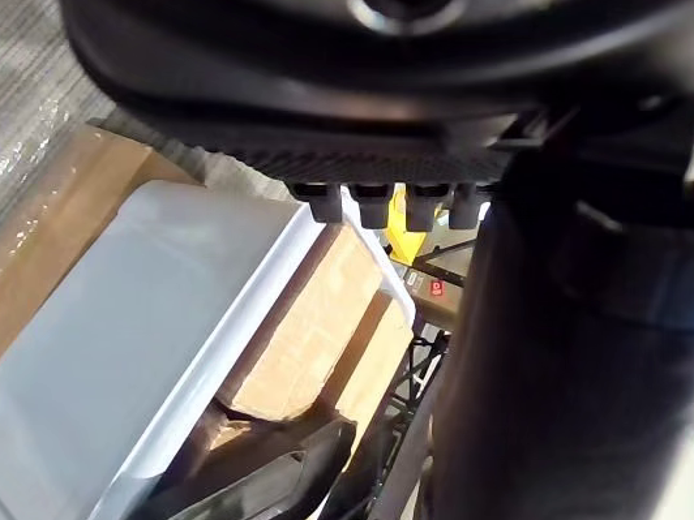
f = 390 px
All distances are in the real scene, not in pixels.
(1) What's the spatial distance between point <135, 154> and point <41, 136>? Use a full sentence.
Solution: As the crow flies, point <135, 154> to point <41, 136> is 23 cm.
(2) What's the camera's distance to point <41, 136>? Use a full sentence.
Solution: From the viewpoint of this photo, point <41, 136> is 72 cm away.
(3) Which of the two, point <188, 399> or point <166, 267>, is further from the camera? Use a full sentence.
Solution: As for point <188, 399> and point <166, 267>, the farther away is point <166, 267>.
